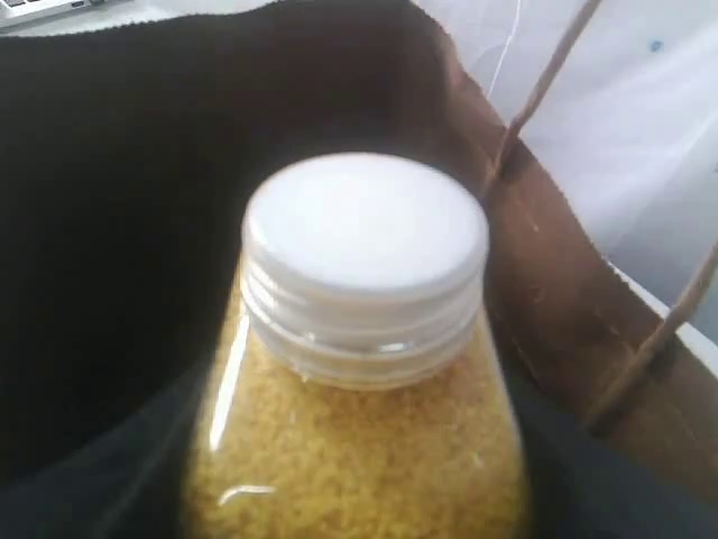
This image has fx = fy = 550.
- How far into the scene is pixel 226,394, counting from the camera? Tell me briefly.
- Pixel 226,394 has a depth from the camera of 0.083 meters.
- Not the pixel distance, the real one: how far is pixel 226,394 from pixel 608,462? Tell me briefly.
- In the real scene, pixel 226,394 and pixel 608,462 are separated by 0.055 meters, point to point.
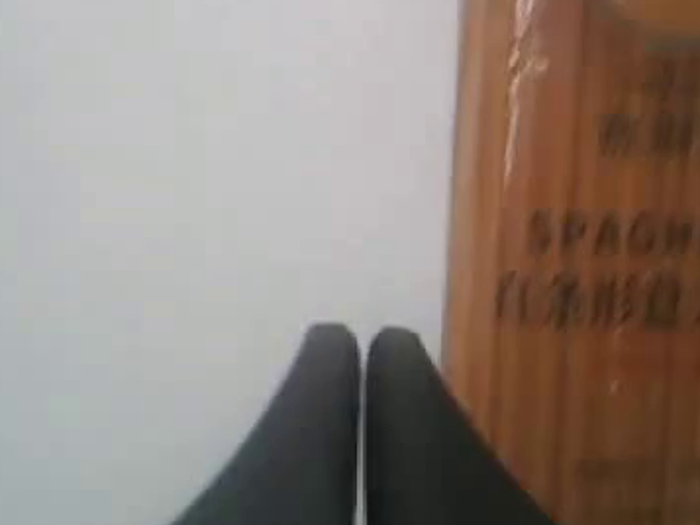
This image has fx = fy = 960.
- How far into the scene is pixel 104,496, counting from the camera? Tell me briefly.
- Pixel 104,496 has a depth from the camera of 0.232 meters.
- Not the pixel distance, the real one: how far is pixel 165,108 from pixel 522,433? Tell me briefly.
- In the real scene, pixel 165,108 and pixel 522,433 are separated by 0.108 meters, point to point.
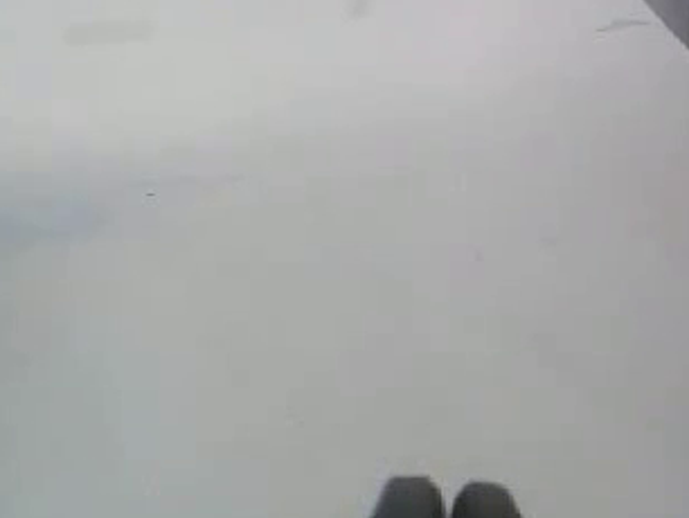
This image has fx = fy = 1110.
- How far into the scene is pixel 82,122, counting from the camera? Tell me briefly.
- Pixel 82,122 has a depth from the camera of 0.550 meters.
- Not the pixel distance, the real one: how far is pixel 3,104 from pixel 82,122? Tell me briefly.
- In the real scene, pixel 3,104 and pixel 82,122 are separated by 0.050 meters, point to point.
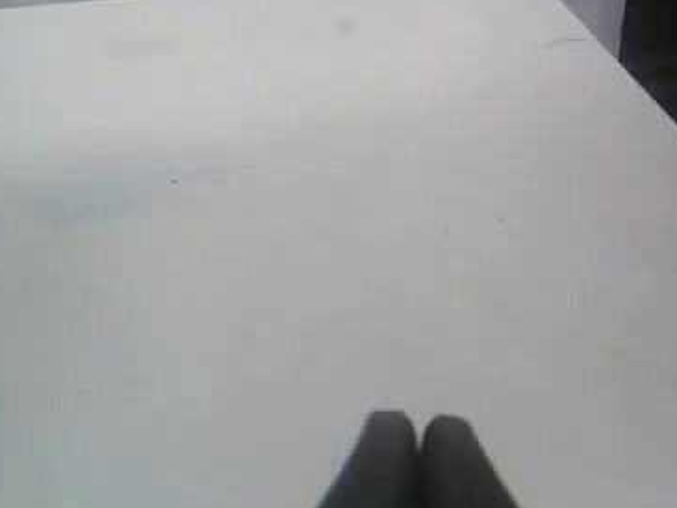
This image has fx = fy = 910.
- How far into the scene is pixel 319,195, counting from the camera? Tell me briefly.
- Pixel 319,195 has a depth from the camera of 0.469 meters.
- Not the pixel distance, the real one: how far is pixel 164,115 from pixel 99,56? Tell me briefly.
- In the real scene, pixel 164,115 and pixel 99,56 are separated by 0.109 meters, point to point.
